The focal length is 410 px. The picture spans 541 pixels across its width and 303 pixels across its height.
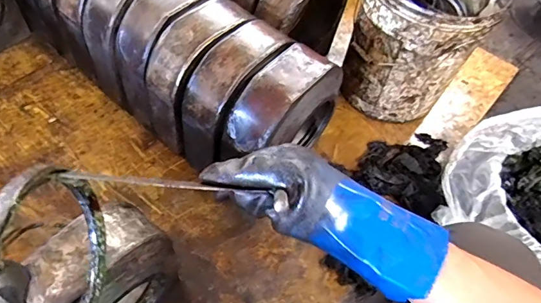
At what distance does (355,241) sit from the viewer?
37.0 centimetres

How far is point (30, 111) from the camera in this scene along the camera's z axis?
3.321 feet

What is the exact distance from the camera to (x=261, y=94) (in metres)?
0.740

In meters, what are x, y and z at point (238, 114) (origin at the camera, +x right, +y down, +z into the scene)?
(-0.060, -0.068, 0.762)

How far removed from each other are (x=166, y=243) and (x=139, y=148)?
401 millimetres

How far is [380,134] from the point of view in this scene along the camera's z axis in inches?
44.04

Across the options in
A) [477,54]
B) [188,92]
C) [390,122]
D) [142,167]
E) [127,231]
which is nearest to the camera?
[127,231]

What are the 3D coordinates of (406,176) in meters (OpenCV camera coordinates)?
(0.319, 0.061, 0.997)

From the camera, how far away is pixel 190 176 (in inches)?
38.00

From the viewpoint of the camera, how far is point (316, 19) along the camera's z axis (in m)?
1.169

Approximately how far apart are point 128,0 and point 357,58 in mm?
555

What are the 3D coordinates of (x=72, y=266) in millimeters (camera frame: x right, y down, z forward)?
(-258, 149, 518)

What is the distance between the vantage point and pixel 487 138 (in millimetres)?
898

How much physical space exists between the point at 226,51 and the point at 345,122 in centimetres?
46.3

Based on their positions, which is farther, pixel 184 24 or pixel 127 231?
pixel 184 24

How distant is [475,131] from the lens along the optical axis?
2.977 ft

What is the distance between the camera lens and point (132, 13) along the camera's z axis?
830 mm

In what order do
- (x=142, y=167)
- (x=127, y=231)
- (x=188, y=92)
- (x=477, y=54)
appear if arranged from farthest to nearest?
(x=477, y=54) > (x=142, y=167) > (x=188, y=92) > (x=127, y=231)

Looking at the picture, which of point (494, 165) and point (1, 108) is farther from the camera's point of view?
point (1, 108)

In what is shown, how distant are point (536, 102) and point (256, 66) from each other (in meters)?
0.983

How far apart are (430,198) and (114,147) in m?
0.764

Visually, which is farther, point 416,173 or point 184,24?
point 416,173

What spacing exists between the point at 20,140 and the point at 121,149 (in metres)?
0.242
